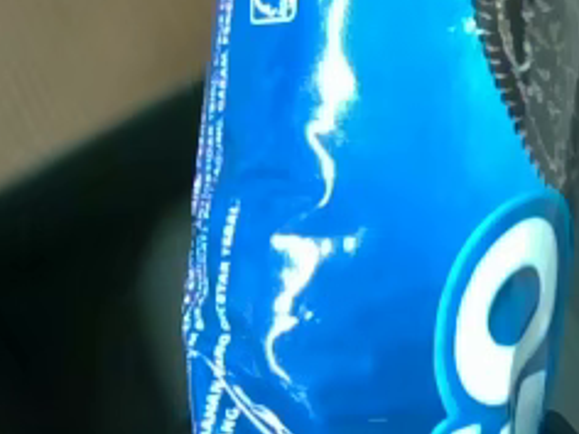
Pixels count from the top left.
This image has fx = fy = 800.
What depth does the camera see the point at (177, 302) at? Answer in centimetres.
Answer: Its depth is about 29.3 cm.
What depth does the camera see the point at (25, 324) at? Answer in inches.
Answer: The point at (25, 324) sits about 11.8 in away.
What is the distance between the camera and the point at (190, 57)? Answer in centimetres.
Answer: I'd estimate 31.7 cm.
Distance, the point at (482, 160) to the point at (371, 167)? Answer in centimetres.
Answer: It's about 1.0 cm.
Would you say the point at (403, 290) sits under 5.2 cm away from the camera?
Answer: no
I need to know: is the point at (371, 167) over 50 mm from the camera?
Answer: yes
